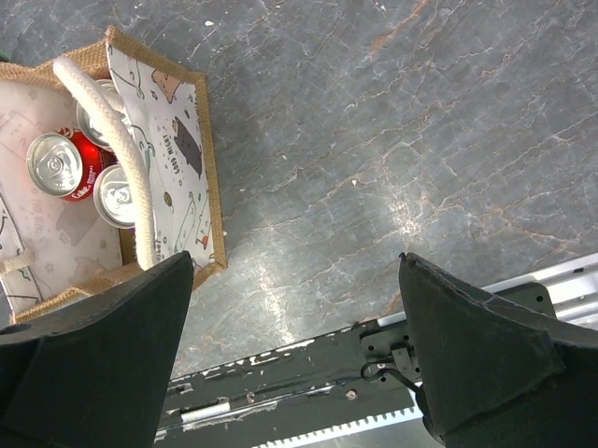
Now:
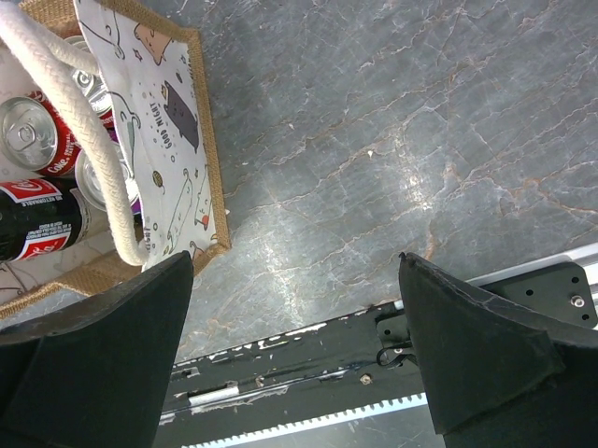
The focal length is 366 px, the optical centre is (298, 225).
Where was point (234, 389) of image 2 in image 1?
[226, 405]
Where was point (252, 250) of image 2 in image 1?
[247, 269]
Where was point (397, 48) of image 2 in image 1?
[377, 92]
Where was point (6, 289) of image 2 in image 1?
[27, 298]
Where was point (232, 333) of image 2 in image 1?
[225, 349]
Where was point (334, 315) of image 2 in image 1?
[322, 331]
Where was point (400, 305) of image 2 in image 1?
[383, 322]
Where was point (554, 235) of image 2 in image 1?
[519, 258]
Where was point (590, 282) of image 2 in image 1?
[554, 301]
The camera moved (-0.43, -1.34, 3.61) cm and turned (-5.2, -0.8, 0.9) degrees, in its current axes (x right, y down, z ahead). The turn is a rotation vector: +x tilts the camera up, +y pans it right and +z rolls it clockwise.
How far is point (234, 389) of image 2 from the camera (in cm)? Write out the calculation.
Same point in image 1: (226, 405)
Lens distortion: small
Corrected for the turn = (226, 405) rotated by (5.2, 0.8, -0.9) degrees = (236, 366)
Parallax in y = 366 - 389 = -23 px
Pixels from centre = 366 - 225 = 141 px
Depth = (focal length * move down - pixels from centre * move ahead) / parallax = (366 * (-1.34) - 141 * 3.61) / (-23) = (-490.44 - 509.01) / (-23) = -999.45 / (-23) = 43.5 cm
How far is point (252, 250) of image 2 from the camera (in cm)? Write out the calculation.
Same point in image 1: (247, 269)
Lens distortion: small
Corrected for the turn = (247, 269) rotated by (5.2, 0.8, -0.9) degrees = (253, 236)
Parallax in y = 236 - 250 = -14 px
Pixels from centre = 236 - 225 = 11 px
Depth = (focal length * move down - pixels from centre * move ahead) / parallax = (366 * (-1.34) - 11 * 3.61) / (-14) = (-490.44 - 39.71) / (-14) = -530.15 / (-14) = 37.9 cm
